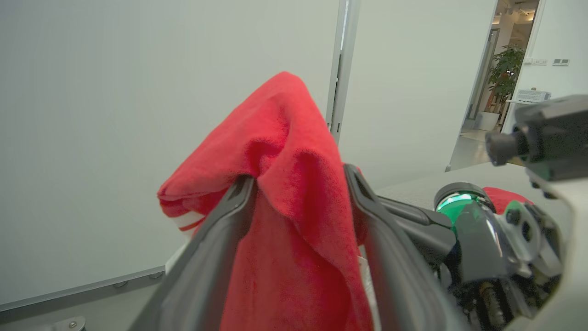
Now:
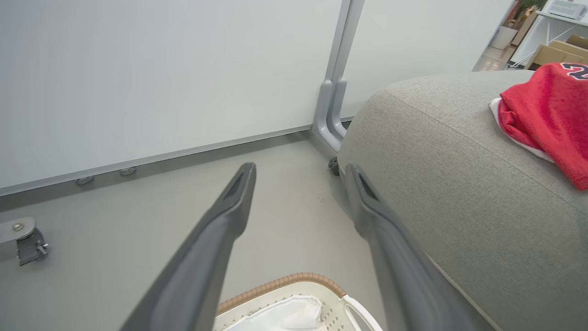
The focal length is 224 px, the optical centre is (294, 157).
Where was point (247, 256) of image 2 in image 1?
out of view
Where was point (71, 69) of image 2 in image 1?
[136, 203]
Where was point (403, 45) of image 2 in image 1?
[378, 156]
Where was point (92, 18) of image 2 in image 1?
[156, 172]
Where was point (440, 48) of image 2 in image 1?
[413, 152]
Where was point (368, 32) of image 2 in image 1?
[346, 152]
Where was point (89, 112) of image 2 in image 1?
[141, 230]
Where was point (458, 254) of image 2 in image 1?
out of view
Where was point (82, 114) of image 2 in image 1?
[136, 232]
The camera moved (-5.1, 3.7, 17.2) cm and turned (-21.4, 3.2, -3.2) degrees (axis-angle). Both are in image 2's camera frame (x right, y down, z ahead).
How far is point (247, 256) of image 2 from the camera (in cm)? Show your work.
Match in image 1: out of view, so can't triangulate
Estimated depth ~ 46.8 cm
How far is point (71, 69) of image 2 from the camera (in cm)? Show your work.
Match in image 1: (136, 203)
Lens distortion: too large to triangulate
Estimated depth ~ 36.0 cm
